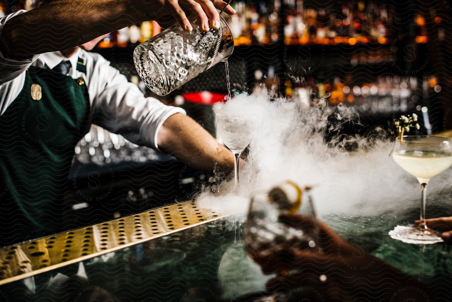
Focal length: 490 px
* **approx. length of the cut crystal mixing glass near 181,55:** 15.6 cm
* **breadth of the cut crystal mixing glass near 181,55:** 8.8 cm
* **spatial distance the stemmed wine glass near 234,136 to the cut crystal mixing glass near 181,55:** 15.5 cm
